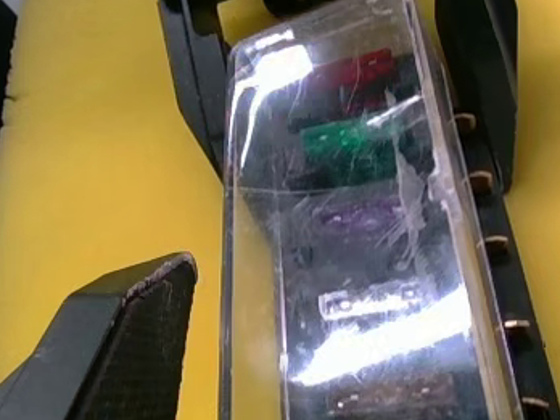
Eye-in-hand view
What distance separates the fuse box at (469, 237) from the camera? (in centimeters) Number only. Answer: 10.2
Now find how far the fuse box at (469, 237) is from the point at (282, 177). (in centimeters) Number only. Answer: 3.8
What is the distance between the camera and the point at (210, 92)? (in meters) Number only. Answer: 0.150
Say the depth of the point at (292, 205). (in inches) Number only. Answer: 4.6
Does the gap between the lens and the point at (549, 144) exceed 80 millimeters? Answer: Yes.
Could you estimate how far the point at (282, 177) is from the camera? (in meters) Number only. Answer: 0.121
